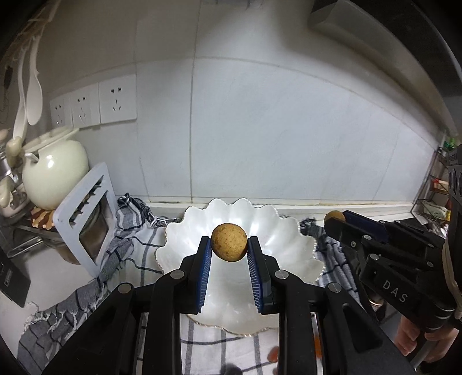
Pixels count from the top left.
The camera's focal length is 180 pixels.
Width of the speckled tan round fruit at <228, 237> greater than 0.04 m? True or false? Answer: False
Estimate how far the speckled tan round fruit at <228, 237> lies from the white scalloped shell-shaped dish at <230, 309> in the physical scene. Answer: 0.206 m
